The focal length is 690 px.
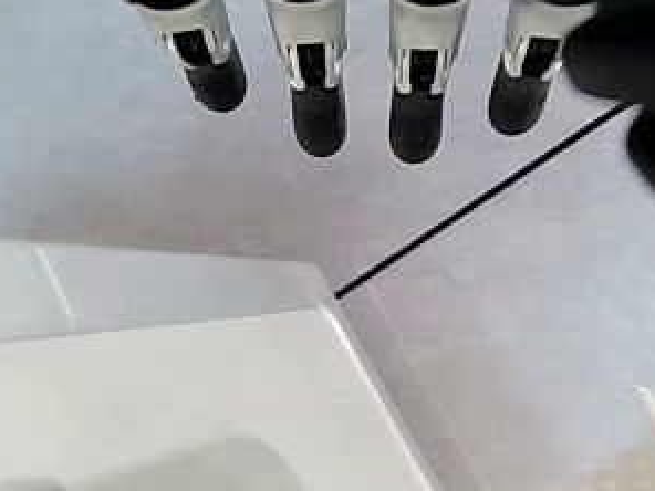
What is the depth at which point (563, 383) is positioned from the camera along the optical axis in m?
0.489

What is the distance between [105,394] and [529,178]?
14.80 inches

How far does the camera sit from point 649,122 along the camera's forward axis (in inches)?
3.05

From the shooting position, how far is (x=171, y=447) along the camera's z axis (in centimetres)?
22.4

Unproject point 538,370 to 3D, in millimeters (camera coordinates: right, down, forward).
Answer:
(154, 91, 494)

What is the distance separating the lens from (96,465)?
7.77 inches

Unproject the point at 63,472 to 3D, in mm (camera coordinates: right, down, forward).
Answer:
(-68, 59, 188)

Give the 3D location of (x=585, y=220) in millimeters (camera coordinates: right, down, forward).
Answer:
(189, -19, 491)

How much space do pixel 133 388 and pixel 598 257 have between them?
36.9 cm

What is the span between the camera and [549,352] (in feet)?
1.615

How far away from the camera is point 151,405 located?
0.744ft

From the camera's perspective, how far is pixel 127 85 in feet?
1.896

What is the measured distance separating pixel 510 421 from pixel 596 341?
0.085 meters

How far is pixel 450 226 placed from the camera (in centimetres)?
51.7

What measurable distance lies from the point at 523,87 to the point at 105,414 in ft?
0.502

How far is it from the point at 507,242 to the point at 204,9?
0.396 meters

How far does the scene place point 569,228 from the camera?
1.618 ft
